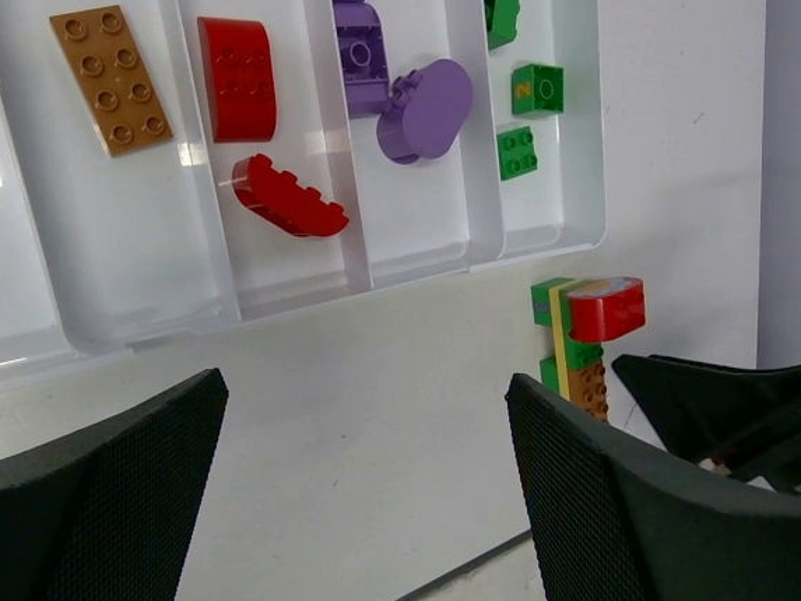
> Looking at the green brick at (537, 84), how wide is it (metres)?
0.039 m
> depth from camera for the green brick at (537, 84)
Report lengths in metres.
0.383 m
